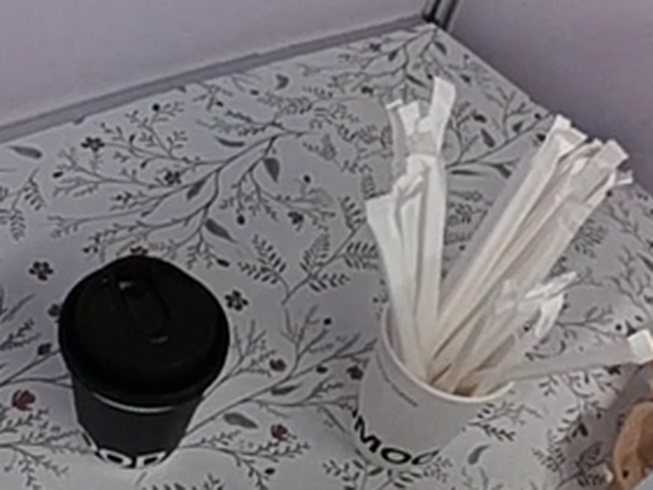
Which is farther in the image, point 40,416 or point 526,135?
point 526,135

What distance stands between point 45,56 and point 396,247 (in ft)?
1.33

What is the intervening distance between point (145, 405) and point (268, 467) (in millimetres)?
136

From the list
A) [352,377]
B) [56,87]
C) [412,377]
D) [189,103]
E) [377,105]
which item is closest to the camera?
[412,377]

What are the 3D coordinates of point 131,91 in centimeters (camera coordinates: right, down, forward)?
(-17.9, -14.1, 70.4)

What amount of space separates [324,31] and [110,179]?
36.3 cm

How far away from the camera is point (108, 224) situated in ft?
1.92

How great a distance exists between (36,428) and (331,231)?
0.29m

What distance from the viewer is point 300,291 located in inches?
23.35

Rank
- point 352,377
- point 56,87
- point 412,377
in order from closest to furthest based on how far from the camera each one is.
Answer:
1. point 412,377
2. point 352,377
3. point 56,87

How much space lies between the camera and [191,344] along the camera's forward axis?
0.39 m

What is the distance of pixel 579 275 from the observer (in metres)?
0.70

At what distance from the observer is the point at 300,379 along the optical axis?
539 millimetres

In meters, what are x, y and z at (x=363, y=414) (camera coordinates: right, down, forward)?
(0.023, 0.105, 0.485)

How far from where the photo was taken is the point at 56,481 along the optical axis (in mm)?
436

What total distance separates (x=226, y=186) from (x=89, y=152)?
0.388 feet

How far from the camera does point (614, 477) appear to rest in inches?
19.70

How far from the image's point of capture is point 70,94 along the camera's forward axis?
673mm

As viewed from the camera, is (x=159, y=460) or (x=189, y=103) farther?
(x=189, y=103)

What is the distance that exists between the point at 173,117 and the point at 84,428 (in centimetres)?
34.2

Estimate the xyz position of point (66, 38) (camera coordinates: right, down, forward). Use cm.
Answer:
(-22.0, -17.4, 62.9)

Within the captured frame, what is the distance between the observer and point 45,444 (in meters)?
0.45

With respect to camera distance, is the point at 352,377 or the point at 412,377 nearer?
the point at 412,377
